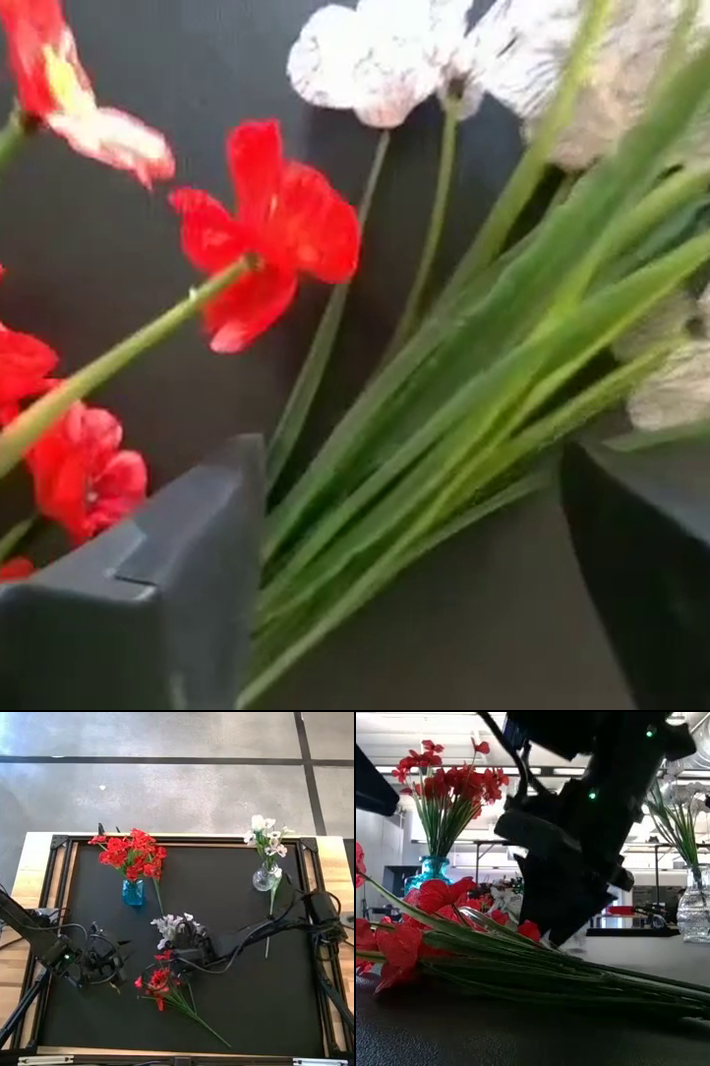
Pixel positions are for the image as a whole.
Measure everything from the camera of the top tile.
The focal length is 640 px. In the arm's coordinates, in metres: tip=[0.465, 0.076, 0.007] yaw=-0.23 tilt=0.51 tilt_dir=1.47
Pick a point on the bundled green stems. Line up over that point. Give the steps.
Bundled green stems: at (464, 396)
Going straight down, the gripper lands at: (442, 467)
Offset right in the image ≈ 0.003 m
Offset up in the image ≈ 0.011 m
Image right, in the arm's axes = (cos(yaw), sin(yaw)) = (cos(-0.23), sin(-0.23)) = (0.974, -0.228)
Image up, in the arm's axes = (-sin(yaw), cos(yaw)) = (0.228, 0.974)
Move = offset right × image right + offset up × image up = 0.003 × (0.974, -0.228) + 0.011 × (0.228, 0.974) = (0.005, 0.010) m
New position = tip + move = (0.465, 0.076) + (0.005, 0.010) = (0.470, 0.086) m
Distance to move = √(0.005² + 0.010²) = 0.011 m
Lined up before moving (within 0.02 m)? 0.011 < 0.02, so yes
